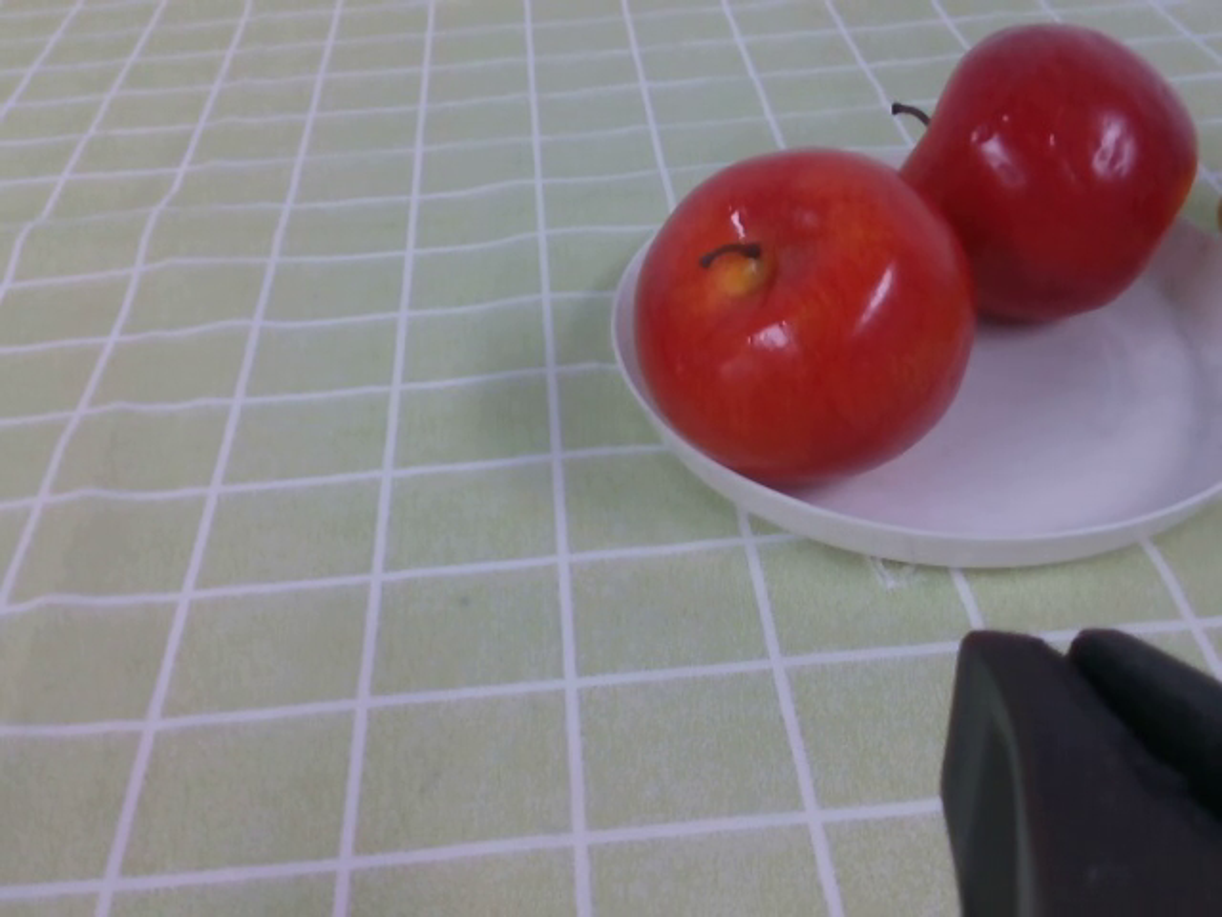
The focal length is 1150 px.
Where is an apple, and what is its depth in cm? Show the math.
Pixel: (804, 304)
Endpoints: (639, 348), (968, 282)
Apparent size = √((968 − 639)² + (348 − 282)²) = 336 px
Actual size ≈ 8.0 cm
Distance = focal length × actual size ÷ apparent size = 1150 × 8.0 ÷ 336 = 27.4 cm
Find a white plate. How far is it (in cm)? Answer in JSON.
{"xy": [1075, 444], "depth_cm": 31.6}
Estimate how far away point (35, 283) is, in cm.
42.2
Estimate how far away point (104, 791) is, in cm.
26.0
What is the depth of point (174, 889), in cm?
24.1
